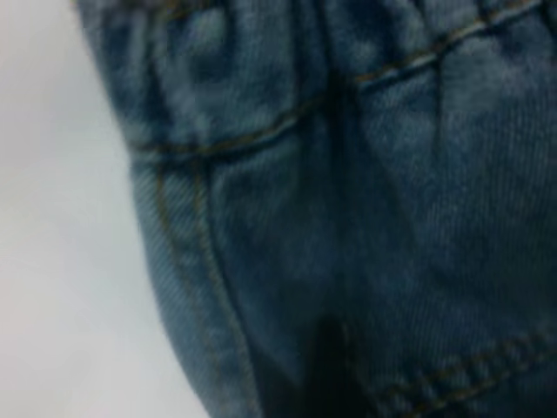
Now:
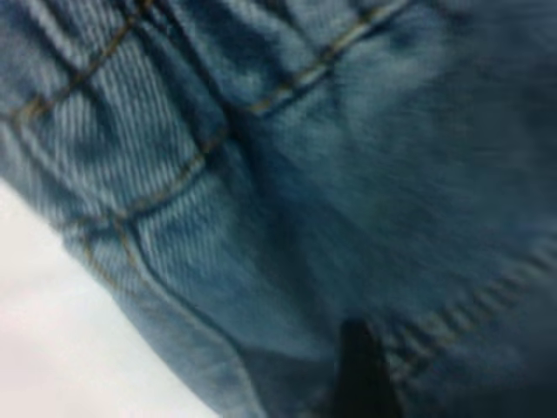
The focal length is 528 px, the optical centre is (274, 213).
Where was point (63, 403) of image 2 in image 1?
out of view
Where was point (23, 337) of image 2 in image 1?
out of view
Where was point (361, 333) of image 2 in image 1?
on the gripper
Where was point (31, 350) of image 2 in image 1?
out of view
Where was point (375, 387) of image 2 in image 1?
on the gripper
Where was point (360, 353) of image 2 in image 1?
on the gripper
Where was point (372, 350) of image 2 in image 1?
on the gripper
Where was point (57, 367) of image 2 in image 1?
out of view
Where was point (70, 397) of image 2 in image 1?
out of view
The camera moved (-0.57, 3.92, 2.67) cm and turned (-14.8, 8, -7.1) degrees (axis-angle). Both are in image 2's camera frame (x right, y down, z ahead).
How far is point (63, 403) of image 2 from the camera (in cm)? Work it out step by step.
Match in image 1: out of view, so can't triangulate
Depth by eye ≈ 21.4 cm
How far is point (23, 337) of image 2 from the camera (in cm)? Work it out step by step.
Match in image 1: out of view, so can't triangulate
Depth by eye ≈ 19.6 cm
